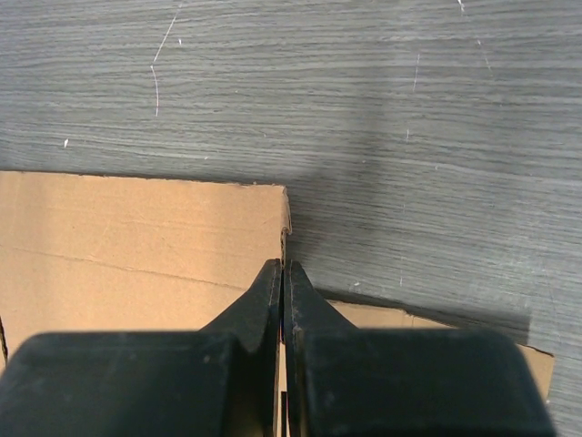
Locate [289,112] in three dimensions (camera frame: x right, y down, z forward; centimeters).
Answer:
(0.2, -5.7, 18.6)

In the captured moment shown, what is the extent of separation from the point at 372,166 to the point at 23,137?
24.9cm

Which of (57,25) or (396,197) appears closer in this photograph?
(396,197)

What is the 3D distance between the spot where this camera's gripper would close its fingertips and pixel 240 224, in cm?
5.7

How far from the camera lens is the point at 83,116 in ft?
0.767

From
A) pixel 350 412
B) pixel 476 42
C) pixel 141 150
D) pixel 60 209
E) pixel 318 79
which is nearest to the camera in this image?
pixel 350 412

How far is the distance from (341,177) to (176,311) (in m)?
0.133

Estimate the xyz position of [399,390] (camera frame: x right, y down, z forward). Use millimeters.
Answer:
(10, 15, 31)

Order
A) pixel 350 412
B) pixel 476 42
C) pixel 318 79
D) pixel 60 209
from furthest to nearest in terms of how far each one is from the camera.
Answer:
pixel 60 209 > pixel 318 79 > pixel 476 42 > pixel 350 412

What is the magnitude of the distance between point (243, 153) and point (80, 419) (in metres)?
0.178

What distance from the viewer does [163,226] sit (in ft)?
0.721

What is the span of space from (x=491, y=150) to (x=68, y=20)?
0.847 feet

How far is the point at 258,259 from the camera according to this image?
0.198 m

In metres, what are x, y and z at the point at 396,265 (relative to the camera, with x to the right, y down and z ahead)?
(0.056, 0.022, 0.181)

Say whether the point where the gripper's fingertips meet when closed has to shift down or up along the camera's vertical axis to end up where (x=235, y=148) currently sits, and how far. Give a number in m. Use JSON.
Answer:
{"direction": "up", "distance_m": 0.059}

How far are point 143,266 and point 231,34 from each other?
0.488ft

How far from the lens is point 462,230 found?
0.549 feet

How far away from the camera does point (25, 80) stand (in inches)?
9.67

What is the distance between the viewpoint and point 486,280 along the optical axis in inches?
6.59

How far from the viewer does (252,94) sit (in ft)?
0.627

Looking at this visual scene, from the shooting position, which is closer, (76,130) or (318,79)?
(318,79)

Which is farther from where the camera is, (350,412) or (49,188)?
(49,188)

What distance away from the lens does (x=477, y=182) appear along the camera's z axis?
16.2cm

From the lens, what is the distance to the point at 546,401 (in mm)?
168

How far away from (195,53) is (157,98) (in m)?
0.036

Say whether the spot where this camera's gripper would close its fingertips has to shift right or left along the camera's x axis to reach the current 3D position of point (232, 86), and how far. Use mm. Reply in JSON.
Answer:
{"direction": "left", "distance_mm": 27}

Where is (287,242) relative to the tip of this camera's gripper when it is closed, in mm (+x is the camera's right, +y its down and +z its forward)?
(3, -7, 49)
